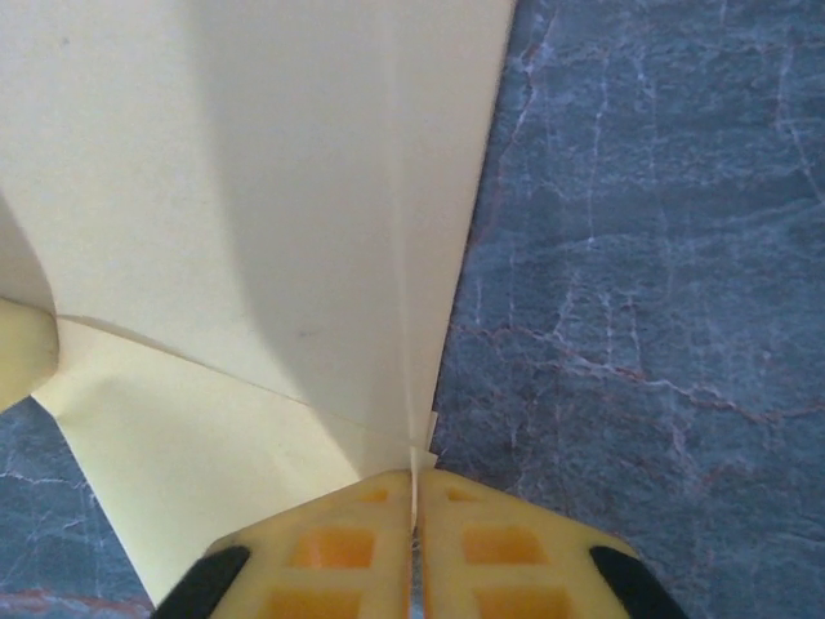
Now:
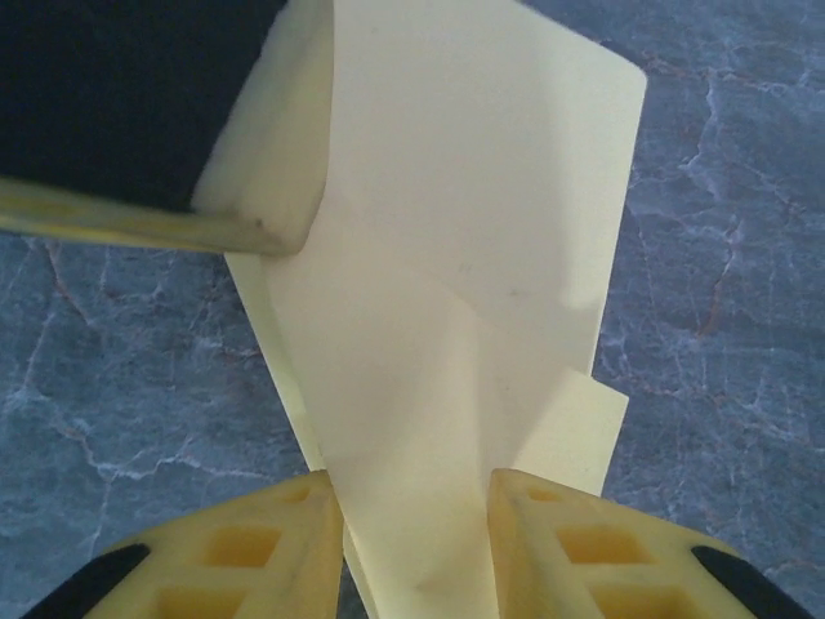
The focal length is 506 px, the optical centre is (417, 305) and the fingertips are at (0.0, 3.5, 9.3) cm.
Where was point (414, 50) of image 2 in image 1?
out of view
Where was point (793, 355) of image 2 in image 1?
[627, 241]
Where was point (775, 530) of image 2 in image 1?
[571, 497]
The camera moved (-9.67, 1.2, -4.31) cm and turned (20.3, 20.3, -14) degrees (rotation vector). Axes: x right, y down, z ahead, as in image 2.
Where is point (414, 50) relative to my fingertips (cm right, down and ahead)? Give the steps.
Match in image 1: out of view, so can't triangulate
Depth: about 14.8 cm
Right of the camera = (x - centre x) * depth / focal length = (414 - 417) * 14.8 / 506 = -0.1 cm
Down from the camera = (y - centre y) * depth / focal length = (50 - 305) * 14.8 / 506 = -7.5 cm
From the fingertips = (right, down, depth) - fingertips = (-0.1, -7.5, 14.8) - (0.0, 3.5, 9.3) = (-0.1, -11.0, 5.5) cm
Between the fingers? no
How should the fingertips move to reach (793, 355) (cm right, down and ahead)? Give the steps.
Match in image 1: (627, 241)
Lens distortion: small
Corrected for the turn = (627, 241) rotated by (-20.3, -20.3, 14) degrees = (427, 450)
Shift in x = 427 - 793 = -366 px
Pixels from centre = 427 - 417 = 10 px
Depth = (focal length * move right - pixels from centre * move ahead) / shift = (506 * (-9.67) - 10 * (-4.31)) / (-366) = (-4893.02 - (-43.1)) / (-366) = -4849.92 / (-366) = 13.3 cm
Right of the camera = (x - centre x) * depth / focal length = (793 - 417) * 13.3 / 506 = 9.9 cm
Down from the camera = (y - centre y) * depth / focal length = (355 - 305) * 13.3 / 506 = 1.3 cm
From the fingertips = (right, down, depth) - fingertips = (9.9, 1.3, 13.3) - (0.0, 3.5, 9.3) = (9.9, -2.2, 4.0) cm
Between the fingers? no
